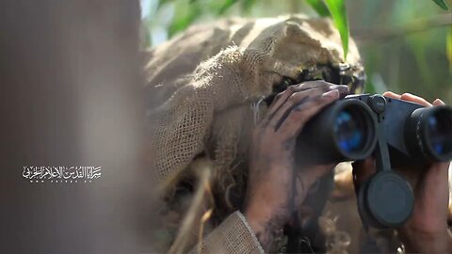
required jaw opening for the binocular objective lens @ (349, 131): 42 mm
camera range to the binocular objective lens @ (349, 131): 1003 mm
